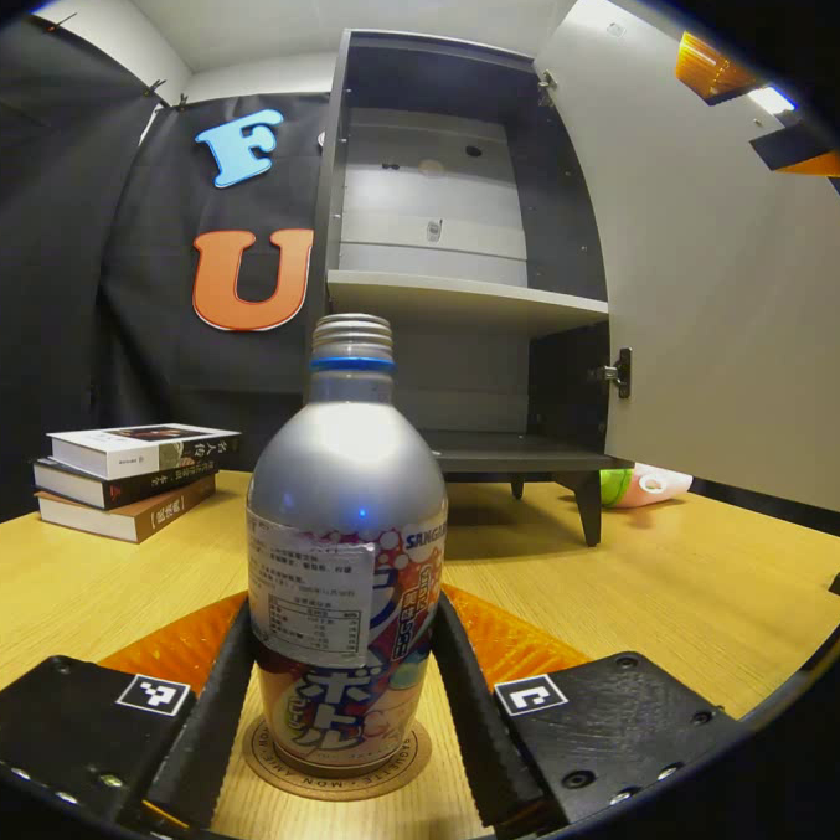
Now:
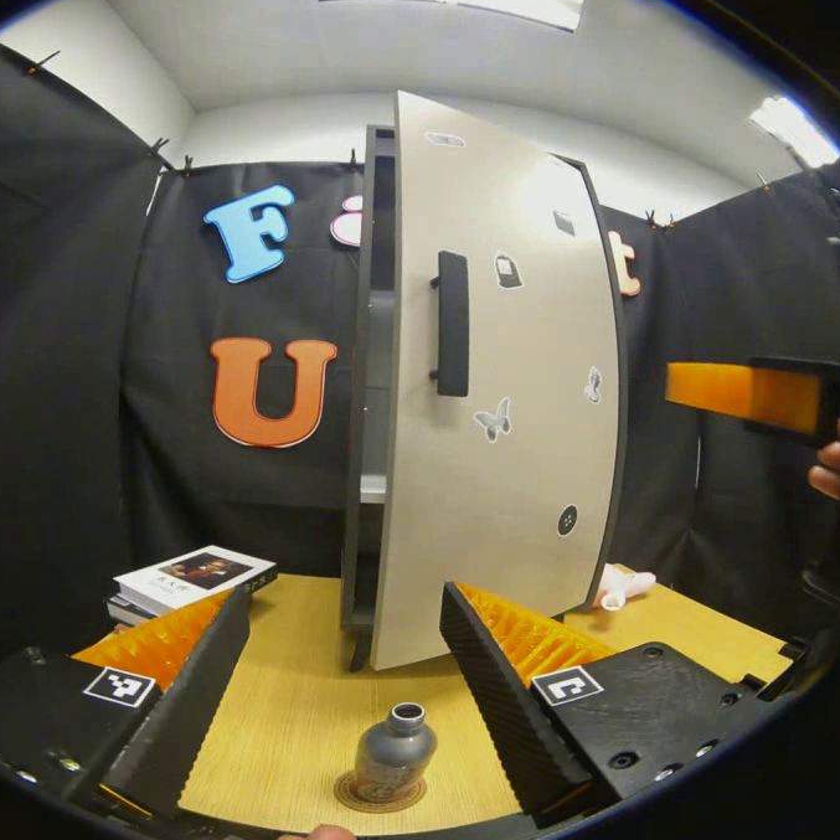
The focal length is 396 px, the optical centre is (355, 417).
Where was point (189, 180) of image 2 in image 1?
[182, 113]
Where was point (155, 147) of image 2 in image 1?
[153, 86]
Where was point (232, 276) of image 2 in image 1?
[220, 181]
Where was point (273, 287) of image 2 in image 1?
[259, 189]
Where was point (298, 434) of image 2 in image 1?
[279, 317]
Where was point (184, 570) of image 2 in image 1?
[132, 432]
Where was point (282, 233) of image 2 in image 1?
[270, 146]
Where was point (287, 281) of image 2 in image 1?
[273, 183]
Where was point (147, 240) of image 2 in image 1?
[139, 159]
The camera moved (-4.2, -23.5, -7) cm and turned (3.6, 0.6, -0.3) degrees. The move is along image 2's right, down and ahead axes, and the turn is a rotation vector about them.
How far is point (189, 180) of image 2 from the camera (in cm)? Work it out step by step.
Match in image 1: (182, 113)
Lens distortion: too large to triangulate
Depth ≈ 94.0 cm
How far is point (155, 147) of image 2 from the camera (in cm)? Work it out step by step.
Match in image 1: (153, 86)
Lens distortion: too large to triangulate
Depth ≈ 82.1 cm
